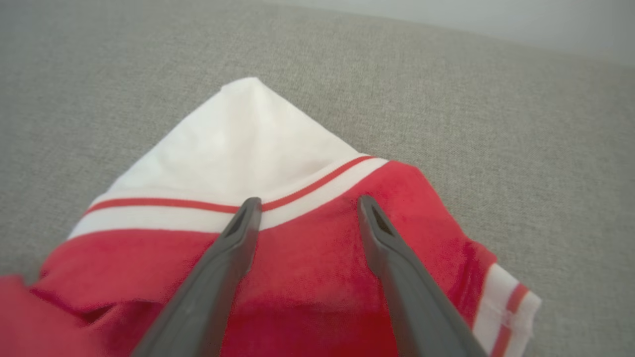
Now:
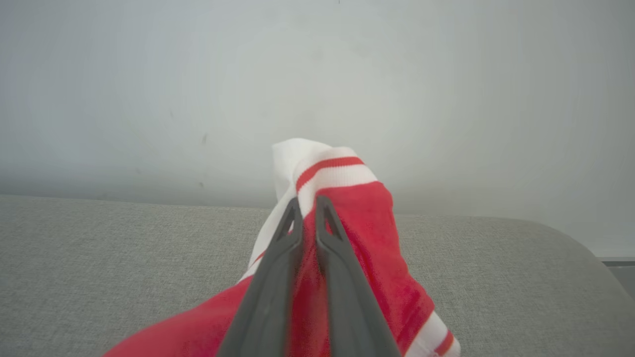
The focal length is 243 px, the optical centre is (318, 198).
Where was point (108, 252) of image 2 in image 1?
[226, 18]
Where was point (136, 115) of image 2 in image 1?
out of view
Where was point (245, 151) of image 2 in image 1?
out of view
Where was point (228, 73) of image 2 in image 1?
out of view
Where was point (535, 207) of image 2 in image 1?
out of view
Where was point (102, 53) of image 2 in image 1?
out of view
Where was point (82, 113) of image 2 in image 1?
out of view
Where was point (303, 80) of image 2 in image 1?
out of view
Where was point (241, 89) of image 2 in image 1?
out of view
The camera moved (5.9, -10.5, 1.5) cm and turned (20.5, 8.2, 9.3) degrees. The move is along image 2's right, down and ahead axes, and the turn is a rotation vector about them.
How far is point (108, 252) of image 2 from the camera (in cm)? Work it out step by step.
In image 1: (226, 18)
Lens distortion: too large to triangulate
Estimated depth ≈ 20.7 cm
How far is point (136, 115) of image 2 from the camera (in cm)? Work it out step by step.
In image 1: out of view, so can't triangulate
Estimated depth ≈ 30.3 cm
